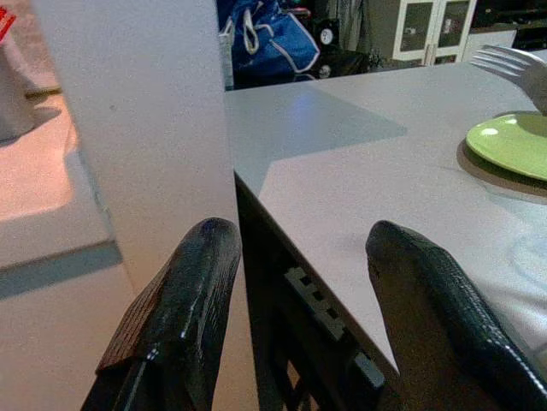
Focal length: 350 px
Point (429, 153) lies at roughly 45.8 centimetres from the camera.
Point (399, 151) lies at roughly 47.0 centimetres from the camera.
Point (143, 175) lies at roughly 23.8 centimetres from the camera.
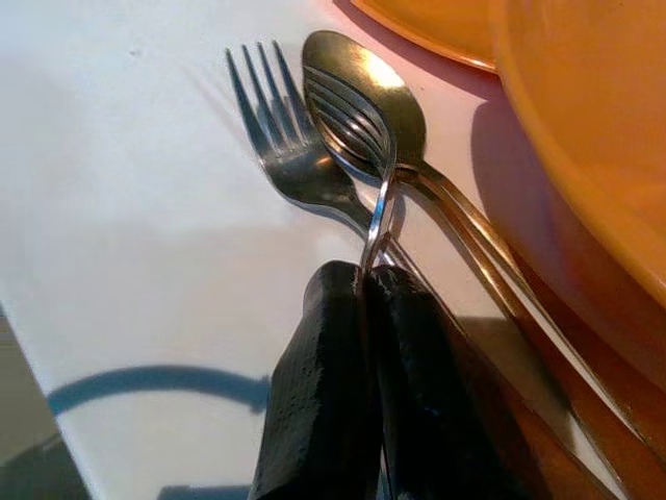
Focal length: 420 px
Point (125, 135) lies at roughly 13.4 centimetres from the camera.
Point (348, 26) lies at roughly 17.2 centimetres from the camera.
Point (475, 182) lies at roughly 13.2 centimetres from the camera.
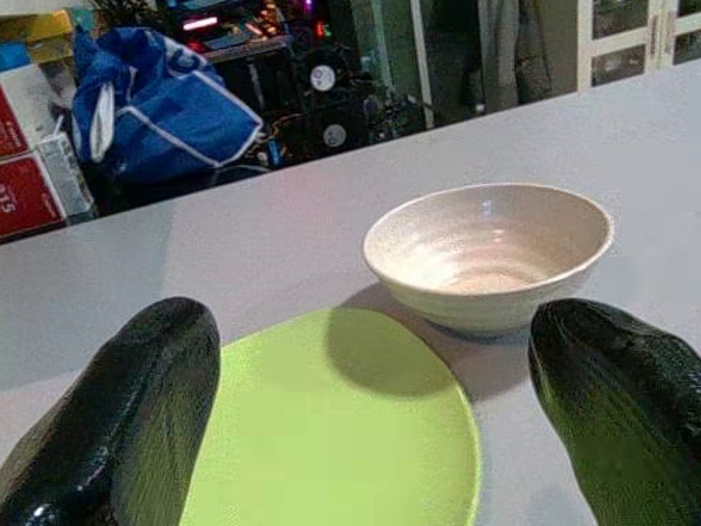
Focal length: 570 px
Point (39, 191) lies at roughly 77.4 centimetres from the camera.
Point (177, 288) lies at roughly 51.0 centimetres from the camera.
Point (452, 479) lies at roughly 25.4 centimetres from the camera.
